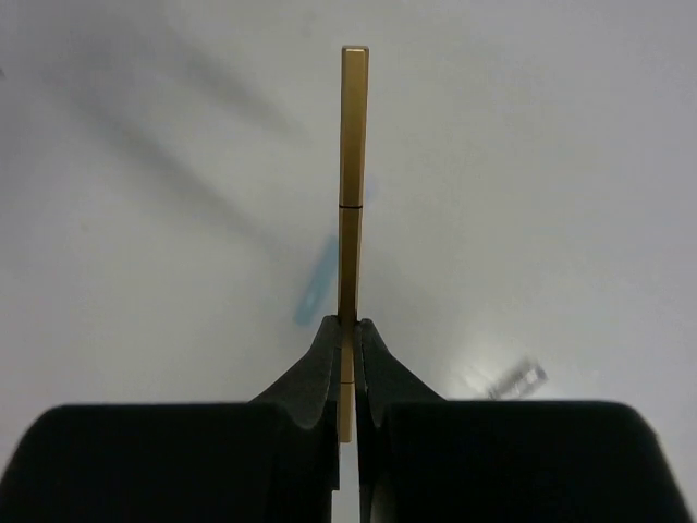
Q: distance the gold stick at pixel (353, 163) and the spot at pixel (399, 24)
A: roughly 0.299 m
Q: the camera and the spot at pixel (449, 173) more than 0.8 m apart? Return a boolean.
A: false
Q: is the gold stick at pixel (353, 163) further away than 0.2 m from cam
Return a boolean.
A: false
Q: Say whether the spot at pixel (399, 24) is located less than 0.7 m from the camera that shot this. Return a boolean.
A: true
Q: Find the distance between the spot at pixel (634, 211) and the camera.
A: roughly 0.294 m
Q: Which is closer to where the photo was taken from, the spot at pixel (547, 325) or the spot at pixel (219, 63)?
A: the spot at pixel (547, 325)
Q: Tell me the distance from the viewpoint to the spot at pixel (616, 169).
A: roughly 0.302 m
